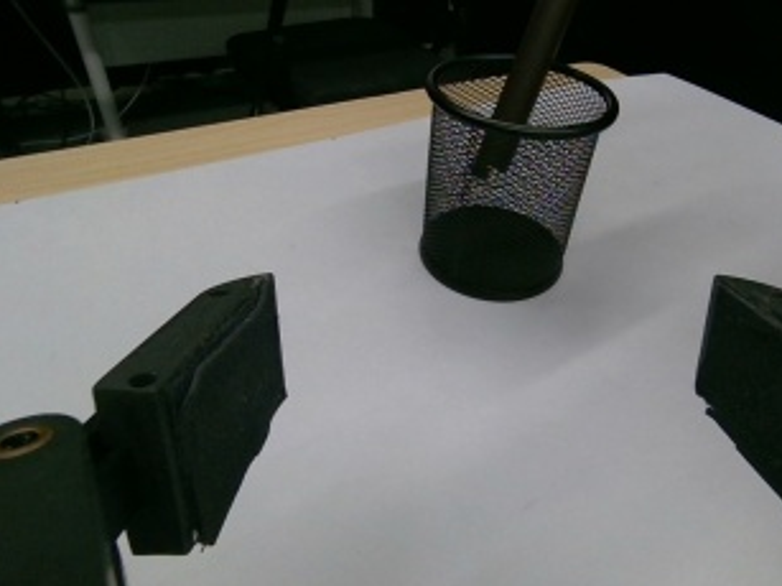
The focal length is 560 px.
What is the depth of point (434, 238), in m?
0.293
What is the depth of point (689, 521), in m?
0.213
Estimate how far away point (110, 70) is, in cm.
158.7
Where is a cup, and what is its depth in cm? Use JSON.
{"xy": [505, 171], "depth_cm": 24.7}
